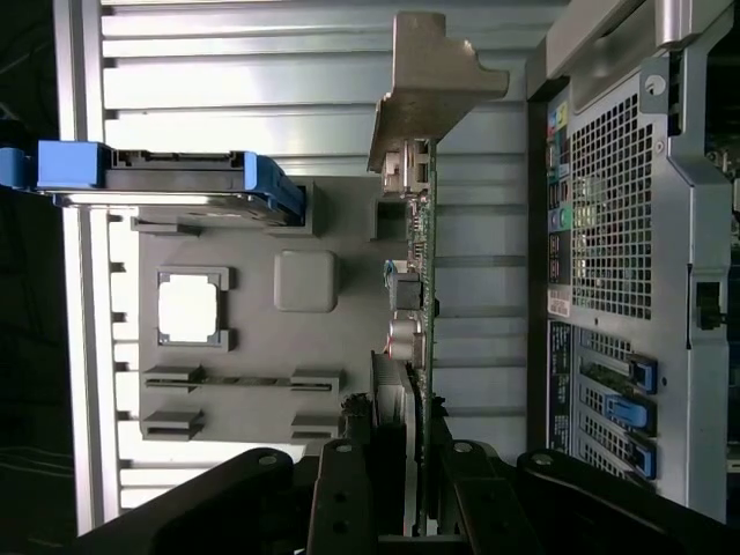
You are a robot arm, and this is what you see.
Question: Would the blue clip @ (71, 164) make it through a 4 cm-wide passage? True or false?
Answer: True.

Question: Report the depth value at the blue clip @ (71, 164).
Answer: It's 19.3 cm away.

